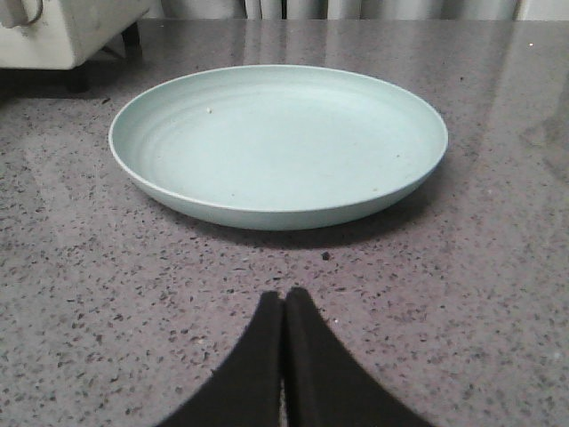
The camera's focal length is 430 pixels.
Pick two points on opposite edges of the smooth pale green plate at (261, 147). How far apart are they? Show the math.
Actual span ≈ 18.5 cm
Edge pixels: (111, 147), (445, 147)
Span in pixels = 445 − 111 = 334 px
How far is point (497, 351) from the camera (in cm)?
16.7
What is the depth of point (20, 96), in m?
0.361
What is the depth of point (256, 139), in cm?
29.9
